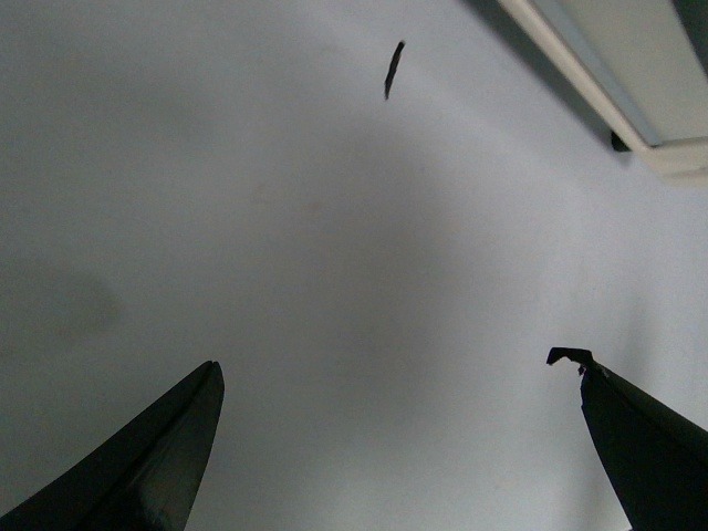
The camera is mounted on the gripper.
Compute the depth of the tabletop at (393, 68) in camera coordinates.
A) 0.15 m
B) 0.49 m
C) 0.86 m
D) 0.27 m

A

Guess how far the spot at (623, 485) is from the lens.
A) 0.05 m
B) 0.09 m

B

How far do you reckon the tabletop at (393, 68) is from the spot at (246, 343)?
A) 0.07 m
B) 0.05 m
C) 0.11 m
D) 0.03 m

C

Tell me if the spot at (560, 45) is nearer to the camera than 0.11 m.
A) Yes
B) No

B

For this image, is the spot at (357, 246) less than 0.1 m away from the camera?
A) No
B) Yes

A

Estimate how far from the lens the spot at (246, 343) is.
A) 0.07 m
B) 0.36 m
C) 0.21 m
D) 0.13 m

D

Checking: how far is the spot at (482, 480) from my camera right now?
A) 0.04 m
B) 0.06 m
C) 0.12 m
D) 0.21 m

D

